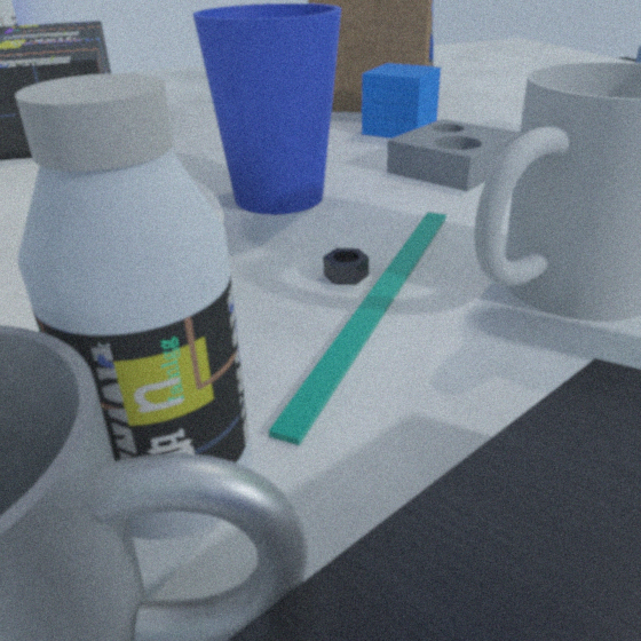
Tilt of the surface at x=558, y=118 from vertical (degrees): 0
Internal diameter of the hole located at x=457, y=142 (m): 0.03
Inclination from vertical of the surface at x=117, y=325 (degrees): 0
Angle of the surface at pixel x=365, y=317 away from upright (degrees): 90
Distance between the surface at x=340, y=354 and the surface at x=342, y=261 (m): 0.08
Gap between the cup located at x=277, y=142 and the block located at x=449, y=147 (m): 0.05
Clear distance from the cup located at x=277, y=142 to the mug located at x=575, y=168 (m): 0.11
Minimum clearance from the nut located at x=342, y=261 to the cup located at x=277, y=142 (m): 0.07
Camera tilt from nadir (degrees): 58
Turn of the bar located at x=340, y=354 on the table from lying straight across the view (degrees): 67
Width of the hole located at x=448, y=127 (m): 0.02
